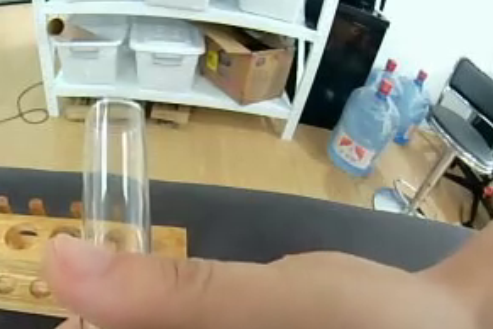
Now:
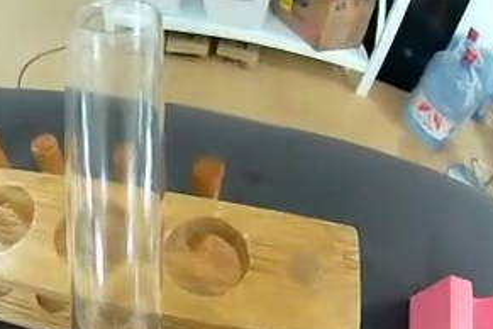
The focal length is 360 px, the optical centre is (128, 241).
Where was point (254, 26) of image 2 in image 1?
[184, 88]
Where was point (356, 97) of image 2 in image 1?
[281, 142]
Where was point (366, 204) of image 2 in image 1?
[234, 225]
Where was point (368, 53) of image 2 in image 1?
[290, 100]
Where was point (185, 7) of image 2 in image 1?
[121, 76]
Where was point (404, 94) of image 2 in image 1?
[326, 132]
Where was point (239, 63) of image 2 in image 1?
[172, 124]
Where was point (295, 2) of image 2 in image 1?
[220, 62]
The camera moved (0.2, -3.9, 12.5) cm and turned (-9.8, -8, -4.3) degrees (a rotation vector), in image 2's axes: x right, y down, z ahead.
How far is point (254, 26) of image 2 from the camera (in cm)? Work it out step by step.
Same point in image 1: (184, 88)
Lens distortion: too large to triangulate
Depth ≈ 114.9 cm
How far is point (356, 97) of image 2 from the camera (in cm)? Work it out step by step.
Same point in image 1: (281, 142)
Lens distortion: too large to triangulate
Depth ≈ 121.8 cm
